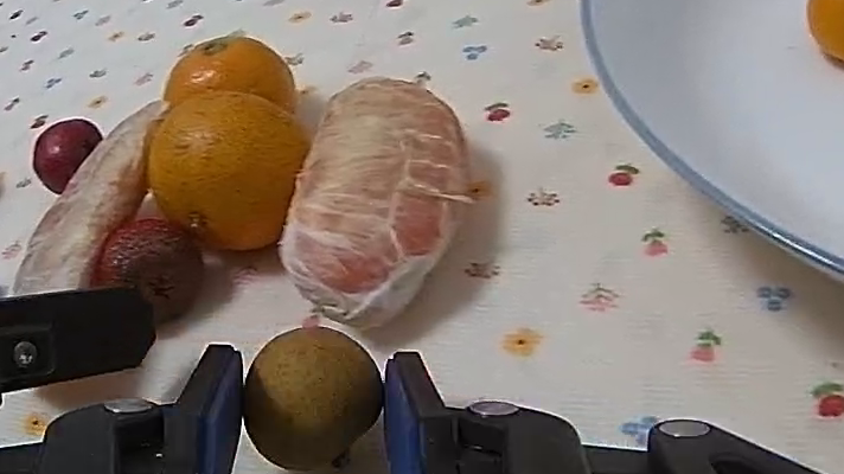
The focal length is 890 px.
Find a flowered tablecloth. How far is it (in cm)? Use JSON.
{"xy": [710, 394], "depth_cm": 15.5}
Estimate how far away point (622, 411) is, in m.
0.159
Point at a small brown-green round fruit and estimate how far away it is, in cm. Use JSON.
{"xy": [313, 399], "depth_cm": 12.7}
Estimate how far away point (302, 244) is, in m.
0.192
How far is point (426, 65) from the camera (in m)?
0.271
